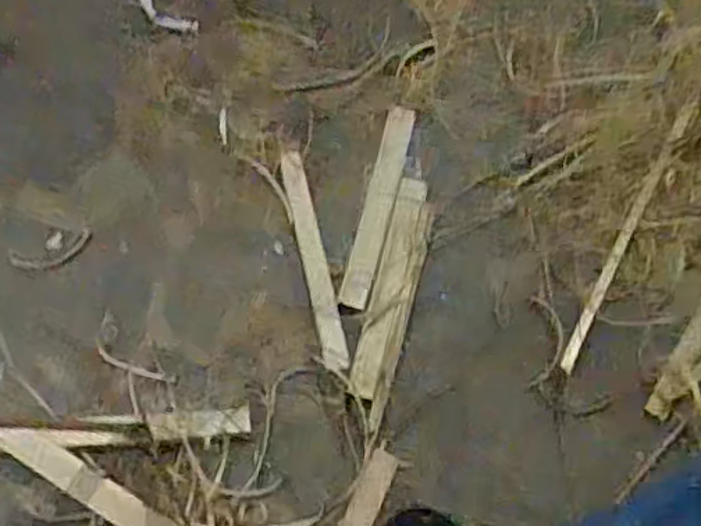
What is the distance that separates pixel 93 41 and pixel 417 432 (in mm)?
506

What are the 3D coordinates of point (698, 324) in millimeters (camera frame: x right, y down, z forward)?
(313, 56, 720)

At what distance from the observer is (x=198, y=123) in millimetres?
766

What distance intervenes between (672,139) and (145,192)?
0.519 metres

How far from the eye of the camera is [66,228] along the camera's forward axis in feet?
2.307

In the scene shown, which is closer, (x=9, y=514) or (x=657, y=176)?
(x=9, y=514)

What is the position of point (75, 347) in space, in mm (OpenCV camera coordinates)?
(-234, 72, 656)

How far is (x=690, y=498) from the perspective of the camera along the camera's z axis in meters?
0.427

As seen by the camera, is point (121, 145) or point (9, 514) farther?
point (121, 145)

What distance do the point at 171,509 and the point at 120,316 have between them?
17.3cm

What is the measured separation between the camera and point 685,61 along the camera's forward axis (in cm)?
81.3

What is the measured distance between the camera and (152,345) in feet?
2.185

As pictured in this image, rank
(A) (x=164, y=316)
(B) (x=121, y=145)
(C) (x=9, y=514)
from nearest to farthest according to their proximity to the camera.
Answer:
(C) (x=9, y=514)
(A) (x=164, y=316)
(B) (x=121, y=145)

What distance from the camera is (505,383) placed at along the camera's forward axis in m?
0.683

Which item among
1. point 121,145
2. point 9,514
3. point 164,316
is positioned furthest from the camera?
point 121,145

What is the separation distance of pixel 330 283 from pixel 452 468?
191 mm

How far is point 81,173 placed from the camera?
2.406 feet

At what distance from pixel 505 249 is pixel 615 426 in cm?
18.2

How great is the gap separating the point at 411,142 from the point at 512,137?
102mm

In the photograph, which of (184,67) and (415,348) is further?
(184,67)

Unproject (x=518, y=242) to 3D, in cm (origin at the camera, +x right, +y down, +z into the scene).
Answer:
(15.7, -1.9, 74.3)

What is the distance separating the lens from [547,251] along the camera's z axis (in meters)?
0.740

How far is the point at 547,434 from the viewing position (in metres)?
0.663
